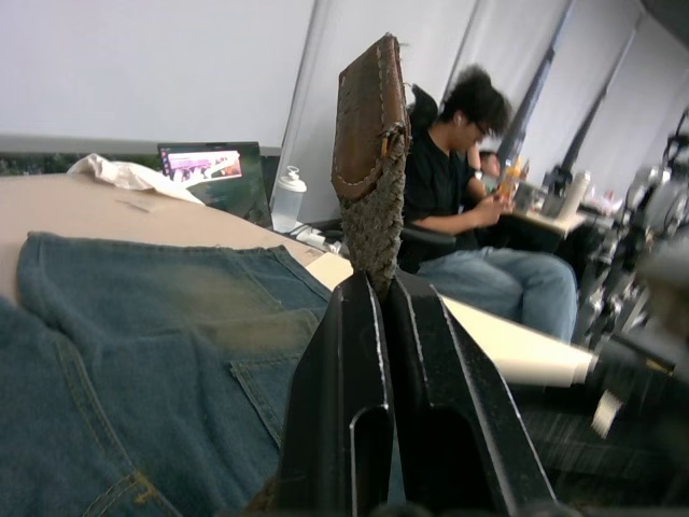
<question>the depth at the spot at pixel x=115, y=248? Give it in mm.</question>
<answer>That's 415 millimetres.</answer>
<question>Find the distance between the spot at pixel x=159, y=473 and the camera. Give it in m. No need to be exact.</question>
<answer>The camera is 0.22 metres from the spot at pixel x=159, y=473.</answer>
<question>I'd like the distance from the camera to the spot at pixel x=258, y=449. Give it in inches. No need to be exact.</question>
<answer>Around 10 inches.</answer>
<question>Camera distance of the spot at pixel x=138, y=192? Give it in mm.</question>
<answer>It's roughly 615 millimetres from the lens.</answer>
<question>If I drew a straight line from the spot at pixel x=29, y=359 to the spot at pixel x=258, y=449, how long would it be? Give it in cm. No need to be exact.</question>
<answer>About 15 centimetres, straight-line.</answer>
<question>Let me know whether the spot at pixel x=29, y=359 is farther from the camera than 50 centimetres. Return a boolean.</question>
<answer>false</answer>
